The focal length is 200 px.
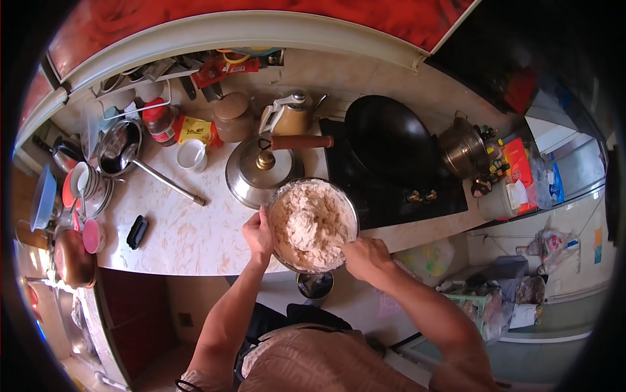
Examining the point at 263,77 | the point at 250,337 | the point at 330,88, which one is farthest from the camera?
the point at 330,88

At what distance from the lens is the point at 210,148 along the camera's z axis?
1.817 ft

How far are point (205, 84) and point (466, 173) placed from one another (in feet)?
2.656

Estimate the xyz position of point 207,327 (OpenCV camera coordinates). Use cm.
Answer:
(-19.6, 23.5, 26.0)

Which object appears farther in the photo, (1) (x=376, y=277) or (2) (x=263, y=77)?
(2) (x=263, y=77)

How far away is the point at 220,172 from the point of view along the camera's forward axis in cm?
54.7

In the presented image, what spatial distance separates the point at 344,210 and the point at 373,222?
266 millimetres

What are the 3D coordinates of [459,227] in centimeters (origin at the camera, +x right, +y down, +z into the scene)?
(58.5, 12.8, 66.6)

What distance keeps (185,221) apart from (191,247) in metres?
0.078

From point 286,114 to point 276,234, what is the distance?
34.0 cm

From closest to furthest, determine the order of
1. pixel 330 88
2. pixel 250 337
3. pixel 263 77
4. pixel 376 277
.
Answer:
pixel 376 277
pixel 250 337
pixel 263 77
pixel 330 88

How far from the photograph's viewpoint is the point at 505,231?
830mm

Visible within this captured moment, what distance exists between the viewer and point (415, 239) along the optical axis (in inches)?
24.28

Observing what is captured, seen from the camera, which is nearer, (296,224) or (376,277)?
(376,277)

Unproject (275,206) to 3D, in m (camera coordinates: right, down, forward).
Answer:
(-0.103, 0.027, 0.488)

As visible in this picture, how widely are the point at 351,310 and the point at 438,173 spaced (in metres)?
0.916

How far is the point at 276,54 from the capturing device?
1.188 ft

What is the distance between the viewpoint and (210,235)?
497mm

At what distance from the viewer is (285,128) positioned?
1.909 ft

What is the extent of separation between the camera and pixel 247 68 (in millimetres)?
332

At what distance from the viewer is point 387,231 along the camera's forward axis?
0.624m

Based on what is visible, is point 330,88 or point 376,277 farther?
point 330,88

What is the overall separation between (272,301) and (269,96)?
1139 mm
